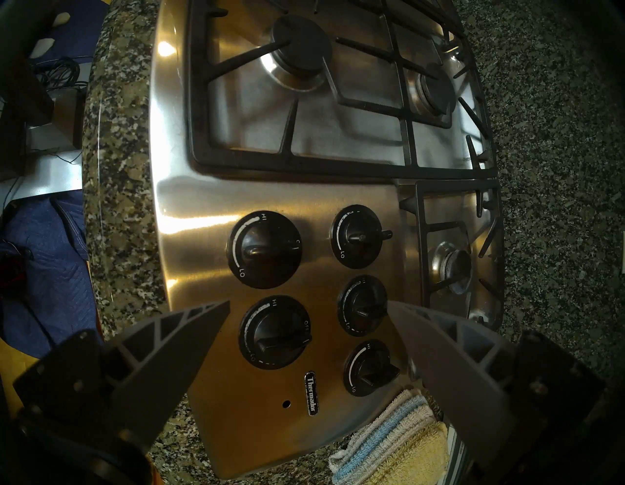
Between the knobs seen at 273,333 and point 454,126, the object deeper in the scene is point 454,126.
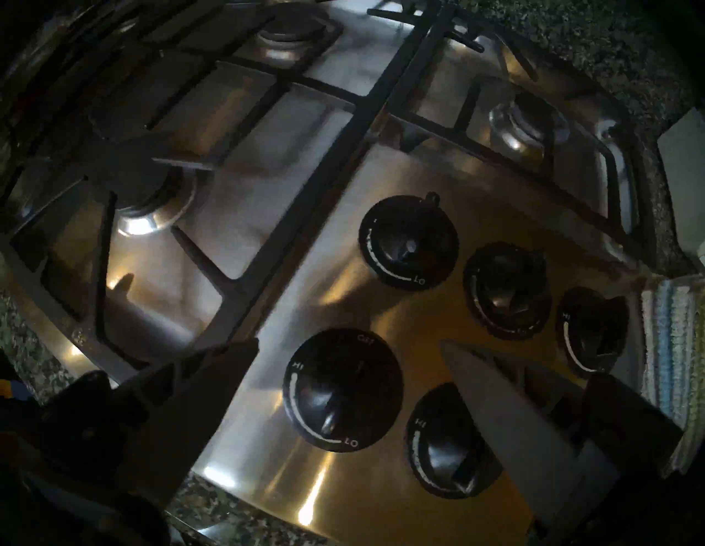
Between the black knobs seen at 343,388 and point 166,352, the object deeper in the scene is point 166,352.
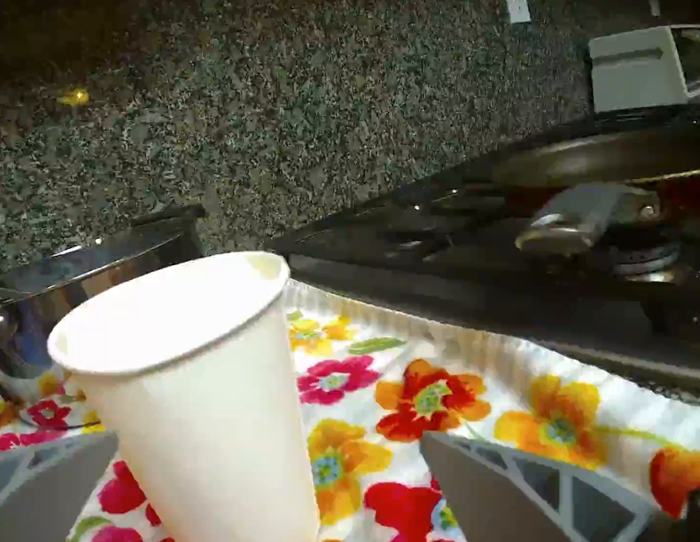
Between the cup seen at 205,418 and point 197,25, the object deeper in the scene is point 197,25.
